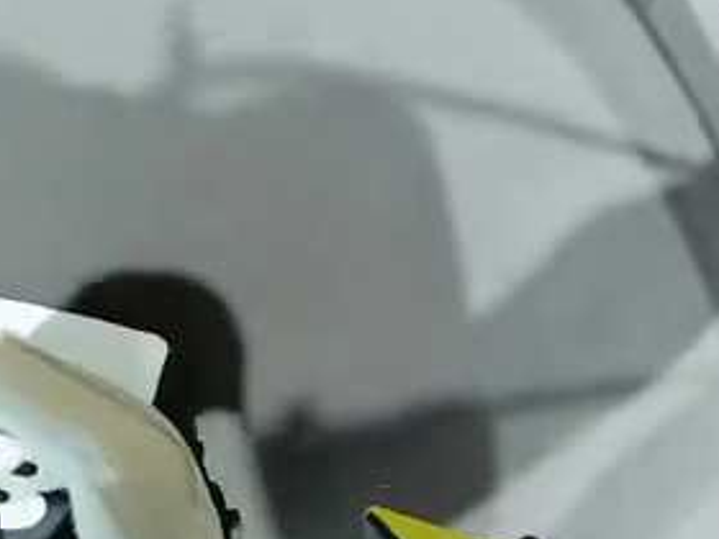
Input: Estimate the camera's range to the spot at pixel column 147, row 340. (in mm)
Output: 168 mm
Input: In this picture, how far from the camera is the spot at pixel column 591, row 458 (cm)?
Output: 27.2 cm
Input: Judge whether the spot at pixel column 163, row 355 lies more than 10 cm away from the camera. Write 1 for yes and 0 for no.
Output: 1
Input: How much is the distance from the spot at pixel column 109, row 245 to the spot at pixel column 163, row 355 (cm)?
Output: 4.1 cm
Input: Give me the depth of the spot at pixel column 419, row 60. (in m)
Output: 0.216 m
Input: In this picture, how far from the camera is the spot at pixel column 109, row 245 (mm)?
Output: 163 mm
